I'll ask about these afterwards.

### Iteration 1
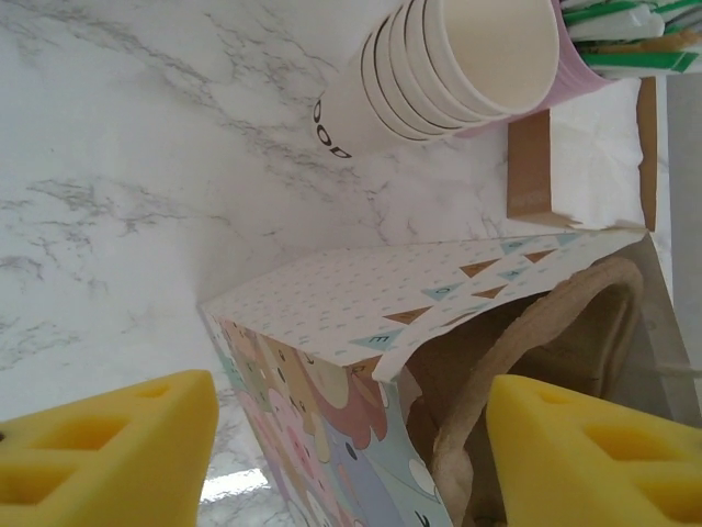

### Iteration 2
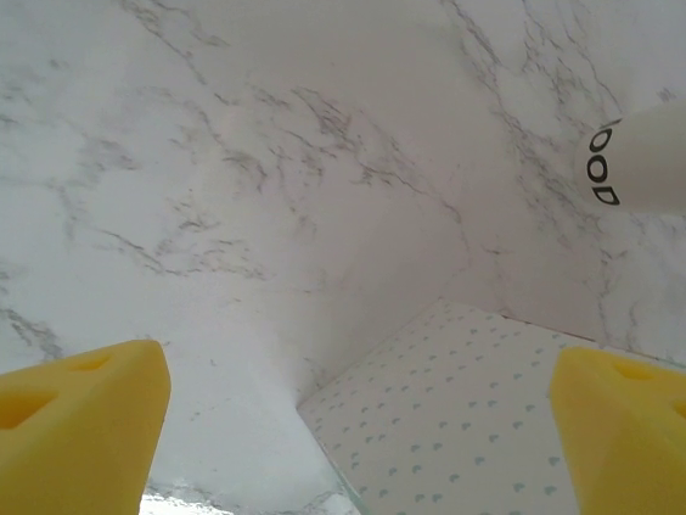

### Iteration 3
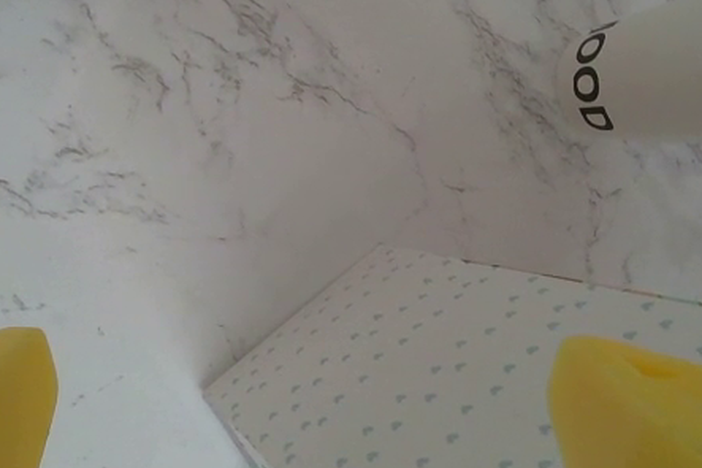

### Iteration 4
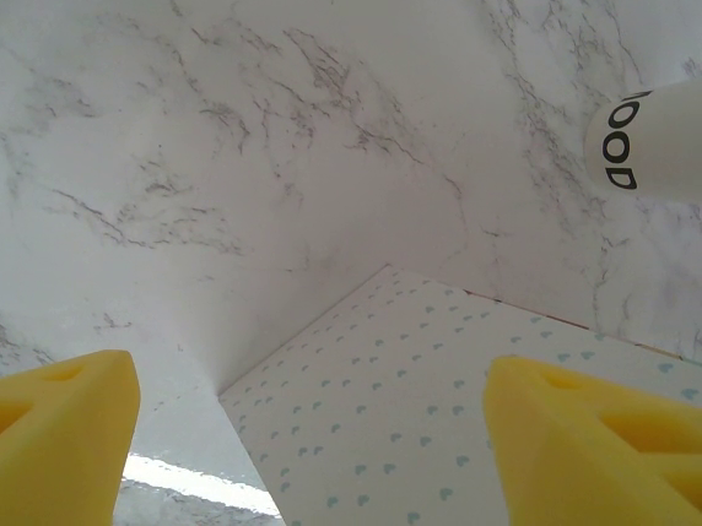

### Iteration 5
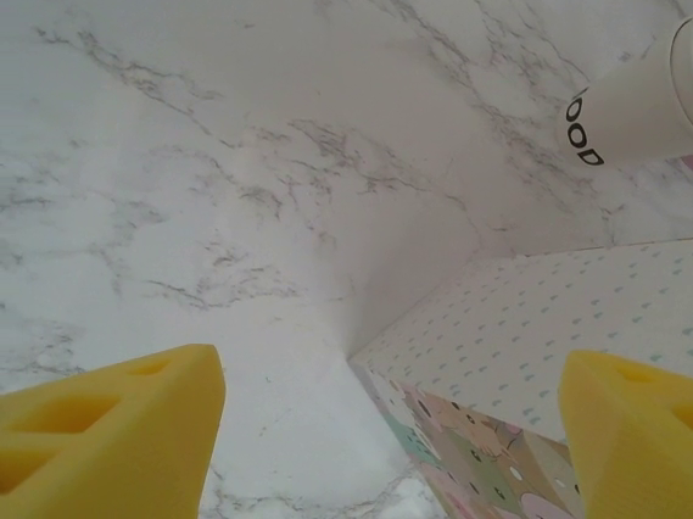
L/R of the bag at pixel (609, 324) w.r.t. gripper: right
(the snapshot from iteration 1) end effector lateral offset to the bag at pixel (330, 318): 0.9 centimeters left
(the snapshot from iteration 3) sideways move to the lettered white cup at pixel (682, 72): 17.3 centimeters right
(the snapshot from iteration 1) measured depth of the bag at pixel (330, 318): 16.2 centimeters
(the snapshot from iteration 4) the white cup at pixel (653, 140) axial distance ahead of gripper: 19.4 centimeters
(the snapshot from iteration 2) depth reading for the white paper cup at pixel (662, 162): 27.9 centimeters
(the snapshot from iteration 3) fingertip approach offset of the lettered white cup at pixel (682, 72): 20.4 centimeters
